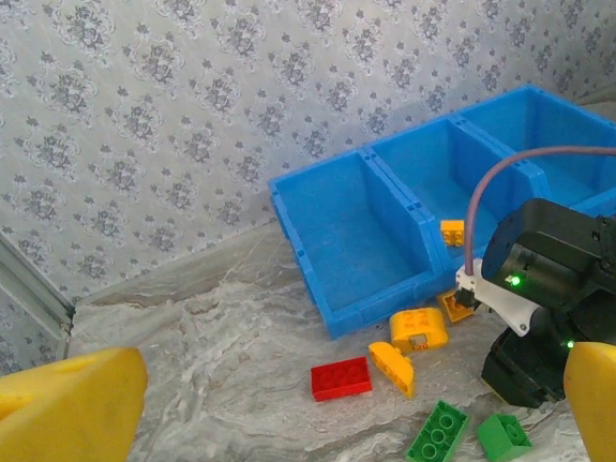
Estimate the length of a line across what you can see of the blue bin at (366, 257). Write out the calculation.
True span ~ 15.6 cm
Opposite edges: (298, 262), (420, 210)
Apparent span = sqrt((420 - 298)**2 + (262 - 210)**2) = 133 px
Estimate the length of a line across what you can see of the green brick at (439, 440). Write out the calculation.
True span ~ 3.5 cm
Opposite edges: (421, 429), (455, 449)
Apparent span = sqrt((455 - 421)**2 + (449 - 429)**2) = 39 px
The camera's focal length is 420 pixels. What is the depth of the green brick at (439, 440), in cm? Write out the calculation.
Depth = focal length * true span / apparent span = 420 * 3.5 / 39 = 37.7 cm
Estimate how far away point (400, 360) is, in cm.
44.9
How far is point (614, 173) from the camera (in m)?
0.577
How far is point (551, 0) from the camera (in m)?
0.722
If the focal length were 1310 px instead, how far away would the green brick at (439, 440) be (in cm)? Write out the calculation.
Depth = focal length * true span / apparent span = 1310 * 3.5 / 39 = 117.6 cm
